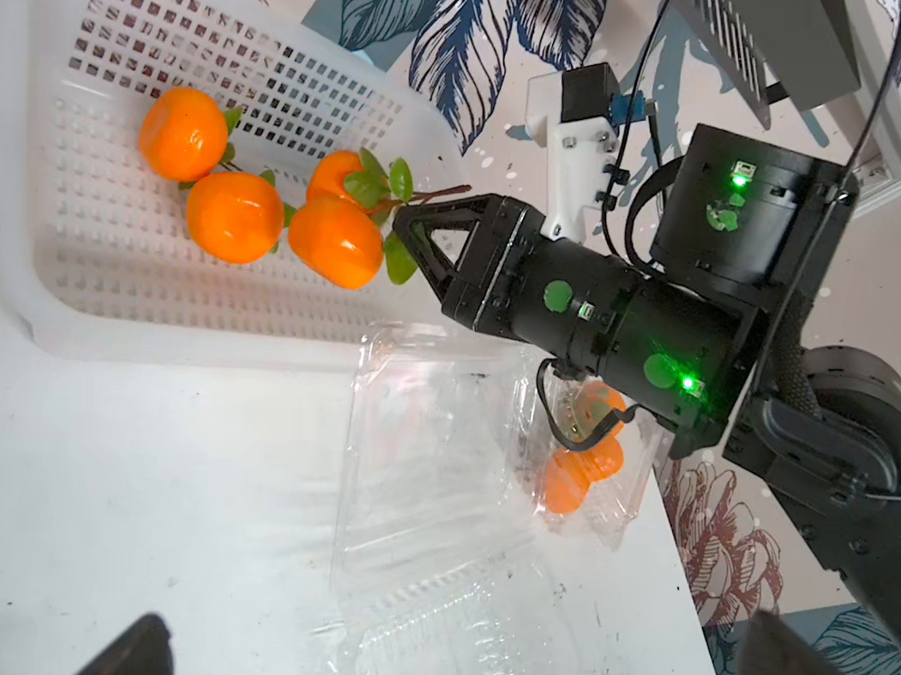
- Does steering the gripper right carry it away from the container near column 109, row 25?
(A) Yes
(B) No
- (A) Yes
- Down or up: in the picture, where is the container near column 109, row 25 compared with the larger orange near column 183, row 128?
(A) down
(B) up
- (B) up
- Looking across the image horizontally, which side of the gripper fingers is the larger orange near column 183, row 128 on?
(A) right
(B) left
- (B) left
